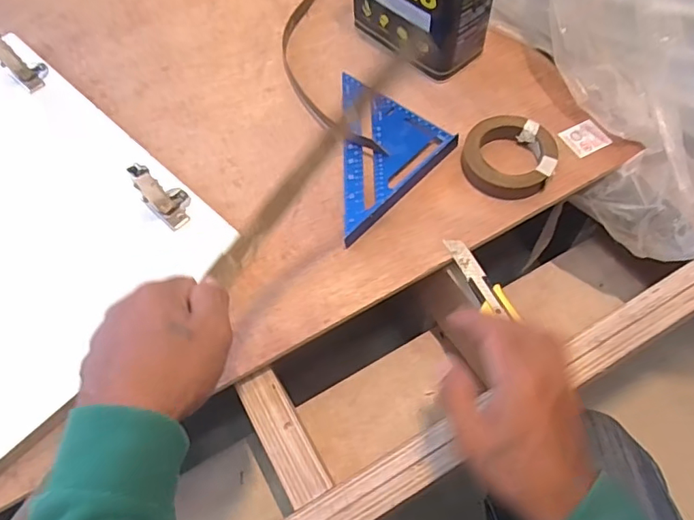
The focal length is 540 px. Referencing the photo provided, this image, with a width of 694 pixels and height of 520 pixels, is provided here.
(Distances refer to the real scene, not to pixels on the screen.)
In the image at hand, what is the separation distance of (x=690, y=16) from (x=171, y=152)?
57.2 centimetres

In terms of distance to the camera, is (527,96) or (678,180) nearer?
(678,180)

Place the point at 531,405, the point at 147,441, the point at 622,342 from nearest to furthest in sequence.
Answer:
the point at 147,441, the point at 531,405, the point at 622,342

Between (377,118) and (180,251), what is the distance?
0.274 metres

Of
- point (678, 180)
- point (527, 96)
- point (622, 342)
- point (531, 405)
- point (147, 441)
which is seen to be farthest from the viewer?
point (527, 96)

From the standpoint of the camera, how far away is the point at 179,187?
0.584 meters

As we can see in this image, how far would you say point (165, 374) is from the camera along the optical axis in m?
0.319

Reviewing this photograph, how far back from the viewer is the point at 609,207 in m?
0.601

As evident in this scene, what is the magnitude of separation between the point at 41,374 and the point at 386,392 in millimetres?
367

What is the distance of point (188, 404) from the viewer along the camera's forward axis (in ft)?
1.056

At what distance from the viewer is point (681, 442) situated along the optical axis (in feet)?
2.458

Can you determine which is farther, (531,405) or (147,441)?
(531,405)

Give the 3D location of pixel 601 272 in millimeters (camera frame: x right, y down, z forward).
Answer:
(341, 17, 722)

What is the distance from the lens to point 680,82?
570mm

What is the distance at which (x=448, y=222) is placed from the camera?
0.572m

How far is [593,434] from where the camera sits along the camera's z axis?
21.30 inches

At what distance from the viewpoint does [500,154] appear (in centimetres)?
60.3

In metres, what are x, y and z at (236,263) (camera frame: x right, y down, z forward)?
(-0.086, 0.002, 0.420)

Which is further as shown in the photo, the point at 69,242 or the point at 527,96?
the point at 527,96

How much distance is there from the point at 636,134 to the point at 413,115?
25.0 cm

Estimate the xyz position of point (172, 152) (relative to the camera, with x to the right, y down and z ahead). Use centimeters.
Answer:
(-20.4, -12.6, 63.2)

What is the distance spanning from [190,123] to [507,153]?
0.377 metres

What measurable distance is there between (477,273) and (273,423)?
245 mm
